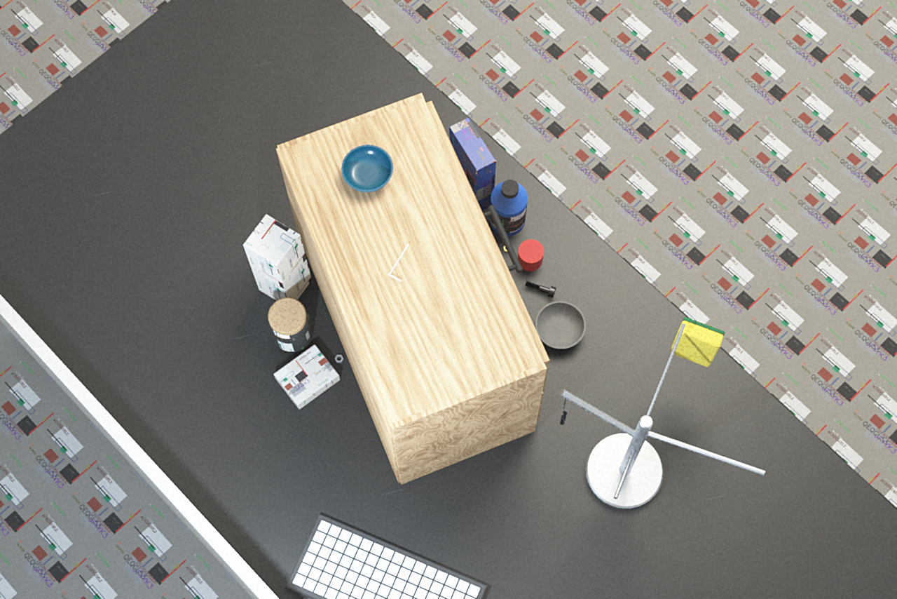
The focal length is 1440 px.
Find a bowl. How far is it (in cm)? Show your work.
Position in the image: (367, 168)
Edge pixels: (341, 168), (392, 168)
Size in the image = 392 - 341 = 51 px
Real size ~ 7.9 cm
Depth = focal length * real size / size in the image = 1440 * 7.9 / 51 = 223.1 cm
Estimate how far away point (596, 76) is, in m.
3.471
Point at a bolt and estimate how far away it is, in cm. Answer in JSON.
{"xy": [542, 288], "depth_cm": 251.9}
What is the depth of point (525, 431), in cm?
241.6
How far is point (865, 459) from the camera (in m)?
3.135
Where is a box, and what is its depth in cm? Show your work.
Position in the image: (307, 377)
Edge pixels: (286, 391), (327, 361)
Size in the image = sqrt((327 - 286)**2 + (391 - 361)**2) = 51 px
Real size ~ 8.6 cm
Depth = focal length * real size / size in the image = 1440 * 8.6 / 51 = 242.8 cm
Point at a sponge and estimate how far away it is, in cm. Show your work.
Position in the image: (698, 341)
Edge pixels: (676, 334), (718, 350)
Size in the image = sqrt((718 - 676)**2 + (350 - 334)**2) = 45 px
Real size ~ 6.8 cm
Depth = focal length * real size / size in the image = 1440 * 6.8 / 45 = 217.6 cm
